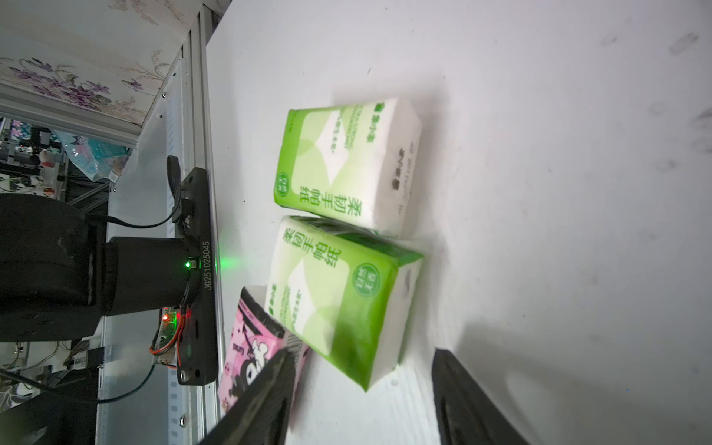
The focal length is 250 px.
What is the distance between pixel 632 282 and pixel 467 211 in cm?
5.0

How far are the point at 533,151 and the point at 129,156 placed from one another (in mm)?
677

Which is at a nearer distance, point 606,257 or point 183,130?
point 606,257

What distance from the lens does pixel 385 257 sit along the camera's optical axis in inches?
3.85

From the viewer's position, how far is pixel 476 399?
0.07m

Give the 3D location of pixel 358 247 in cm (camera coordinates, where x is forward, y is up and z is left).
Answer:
(10.5, -1.0, -0.1)

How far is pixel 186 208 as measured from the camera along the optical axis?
9.97 inches

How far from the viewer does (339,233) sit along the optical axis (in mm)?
117

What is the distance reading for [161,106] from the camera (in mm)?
395

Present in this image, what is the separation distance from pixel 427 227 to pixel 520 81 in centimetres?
6.2

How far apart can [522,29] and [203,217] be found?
27.1cm

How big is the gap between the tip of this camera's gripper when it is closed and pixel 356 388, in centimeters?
4.5

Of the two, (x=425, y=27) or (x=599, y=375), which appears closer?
(x=599, y=375)

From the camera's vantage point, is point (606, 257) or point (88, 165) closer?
point (606, 257)

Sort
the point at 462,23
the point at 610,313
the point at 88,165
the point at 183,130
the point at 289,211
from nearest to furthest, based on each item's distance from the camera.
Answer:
the point at 610,313 → the point at 462,23 → the point at 289,211 → the point at 183,130 → the point at 88,165

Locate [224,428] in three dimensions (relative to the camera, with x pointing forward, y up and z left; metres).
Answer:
(0.061, -0.047, 0.032)

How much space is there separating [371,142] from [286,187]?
5.4 centimetres

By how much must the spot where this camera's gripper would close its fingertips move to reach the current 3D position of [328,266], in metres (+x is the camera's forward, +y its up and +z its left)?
(0.017, 0.032, 0.013)

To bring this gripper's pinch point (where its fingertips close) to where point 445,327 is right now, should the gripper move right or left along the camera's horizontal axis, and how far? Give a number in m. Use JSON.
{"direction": "right", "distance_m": 0.037}

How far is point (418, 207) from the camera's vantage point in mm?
115

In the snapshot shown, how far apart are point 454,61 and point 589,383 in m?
0.12

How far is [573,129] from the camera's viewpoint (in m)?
0.08

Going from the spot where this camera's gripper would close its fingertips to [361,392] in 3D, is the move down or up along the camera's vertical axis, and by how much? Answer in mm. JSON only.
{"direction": "down", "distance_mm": 30}

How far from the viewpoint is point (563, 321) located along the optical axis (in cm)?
8.2

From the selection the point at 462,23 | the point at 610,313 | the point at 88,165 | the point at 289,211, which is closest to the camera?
the point at 610,313

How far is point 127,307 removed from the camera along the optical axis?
208 mm

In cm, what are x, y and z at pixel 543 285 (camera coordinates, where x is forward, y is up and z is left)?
(8.6, -2.0, -6.4)
